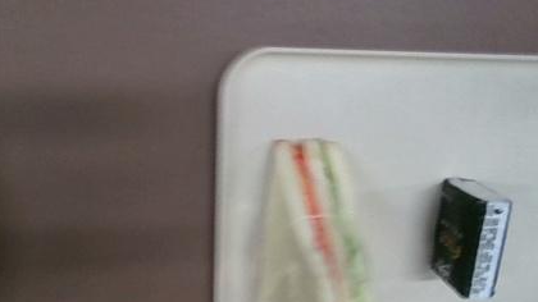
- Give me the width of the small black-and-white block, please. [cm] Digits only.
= 5.1
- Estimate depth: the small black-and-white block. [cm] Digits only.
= 34.7
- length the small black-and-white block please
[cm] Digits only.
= 8.2
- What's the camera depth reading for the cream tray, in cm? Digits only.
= 36.4
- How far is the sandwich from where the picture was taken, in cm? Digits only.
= 32.3
